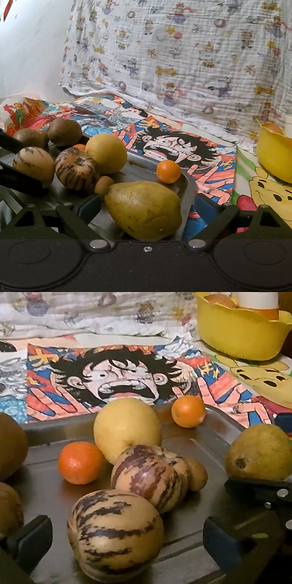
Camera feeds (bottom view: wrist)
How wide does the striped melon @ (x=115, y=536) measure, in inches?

2.0 in

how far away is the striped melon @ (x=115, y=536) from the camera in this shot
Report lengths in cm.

13.7 cm

